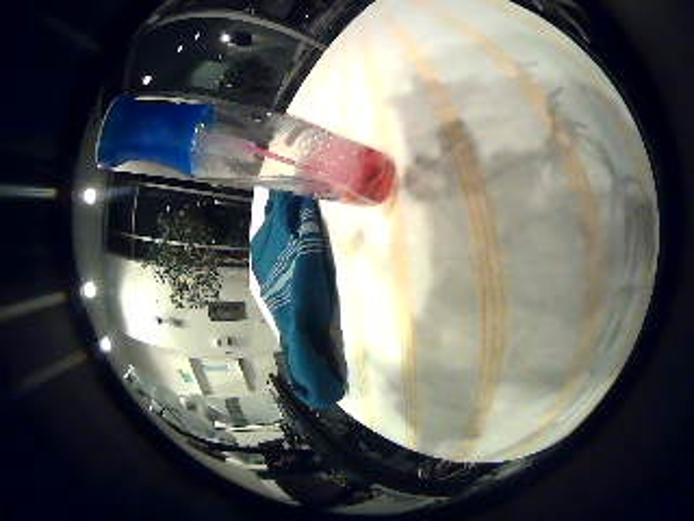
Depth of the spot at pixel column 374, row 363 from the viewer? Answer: 13.1 centimetres.
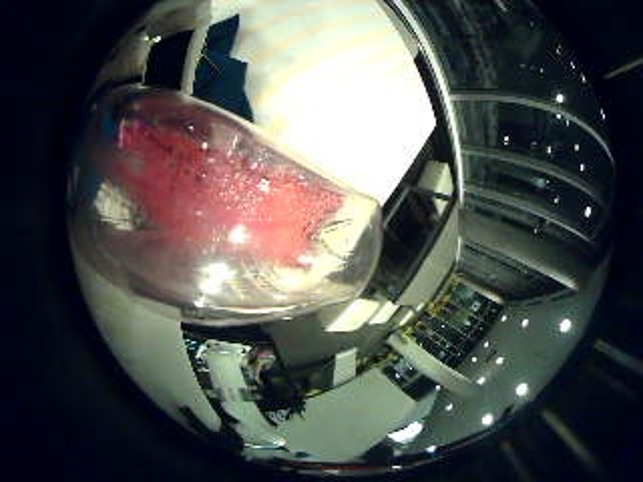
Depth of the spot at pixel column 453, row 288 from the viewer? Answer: 429.2 centimetres.
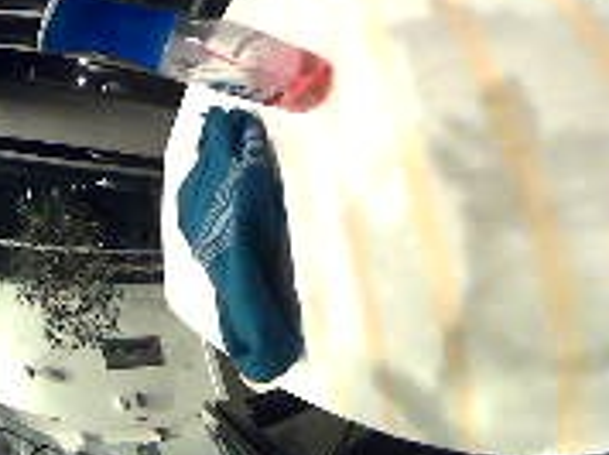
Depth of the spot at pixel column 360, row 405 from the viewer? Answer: 20.4 centimetres.
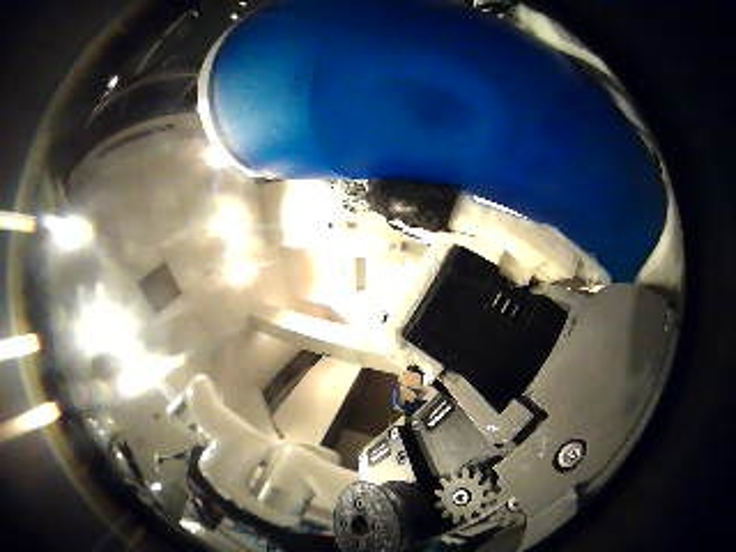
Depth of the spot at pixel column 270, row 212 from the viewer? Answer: 300.6 centimetres.
